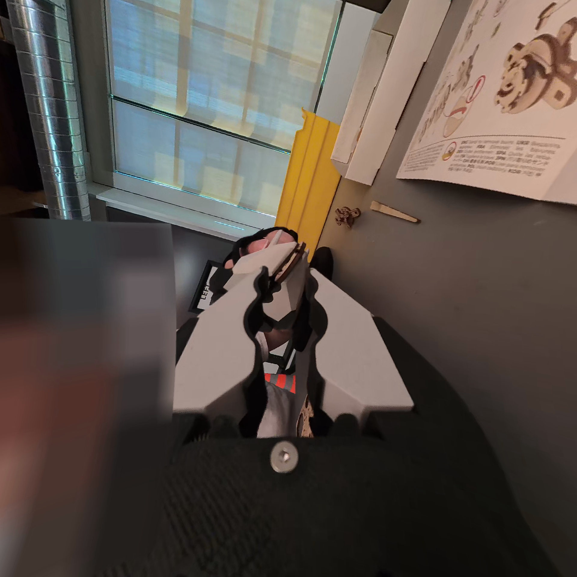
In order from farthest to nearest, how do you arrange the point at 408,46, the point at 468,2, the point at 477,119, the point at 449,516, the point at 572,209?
1. the point at 408,46
2. the point at 468,2
3. the point at 477,119
4. the point at 572,209
5. the point at 449,516

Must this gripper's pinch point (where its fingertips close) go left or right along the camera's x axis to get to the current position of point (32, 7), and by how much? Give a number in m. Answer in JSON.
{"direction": "left", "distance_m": 1.675}

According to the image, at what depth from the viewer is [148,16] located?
216.1 centimetres

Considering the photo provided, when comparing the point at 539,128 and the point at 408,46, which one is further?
the point at 408,46

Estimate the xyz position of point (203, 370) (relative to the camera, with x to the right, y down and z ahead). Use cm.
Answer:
(-2.6, 2.5, 7.3)

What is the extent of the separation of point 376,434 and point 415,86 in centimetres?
30.3

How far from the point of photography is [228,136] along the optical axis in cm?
258.3

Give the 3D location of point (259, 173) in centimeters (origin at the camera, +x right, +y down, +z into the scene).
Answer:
(-32.8, -130.1, 274.0)

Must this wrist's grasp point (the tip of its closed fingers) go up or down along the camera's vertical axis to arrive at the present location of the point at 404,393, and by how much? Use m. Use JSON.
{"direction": "down", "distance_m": 0.042}

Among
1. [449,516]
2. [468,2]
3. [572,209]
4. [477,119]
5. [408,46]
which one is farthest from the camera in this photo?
[408,46]

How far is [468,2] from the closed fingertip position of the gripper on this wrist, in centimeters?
23.6

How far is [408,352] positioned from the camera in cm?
7.9

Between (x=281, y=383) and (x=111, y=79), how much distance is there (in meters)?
3.263

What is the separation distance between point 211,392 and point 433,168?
15.6 cm

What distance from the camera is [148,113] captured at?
250.6 cm

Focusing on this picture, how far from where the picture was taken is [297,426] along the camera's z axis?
33.3 cm

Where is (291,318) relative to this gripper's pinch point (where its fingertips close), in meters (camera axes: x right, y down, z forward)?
(0.004, 0.040, 0.067)

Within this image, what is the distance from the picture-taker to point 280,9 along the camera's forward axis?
6.918 feet

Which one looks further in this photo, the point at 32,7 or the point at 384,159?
the point at 32,7

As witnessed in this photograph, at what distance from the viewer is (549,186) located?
8.8 cm

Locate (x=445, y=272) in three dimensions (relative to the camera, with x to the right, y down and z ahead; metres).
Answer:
(0.085, -0.009, 0.131)

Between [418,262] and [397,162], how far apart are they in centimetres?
12.7

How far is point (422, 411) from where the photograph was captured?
6.2 cm

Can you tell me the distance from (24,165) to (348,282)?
11.573ft

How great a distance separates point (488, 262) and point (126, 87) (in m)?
3.481

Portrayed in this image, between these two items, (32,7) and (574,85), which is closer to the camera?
(574,85)

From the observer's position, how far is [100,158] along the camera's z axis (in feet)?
8.615
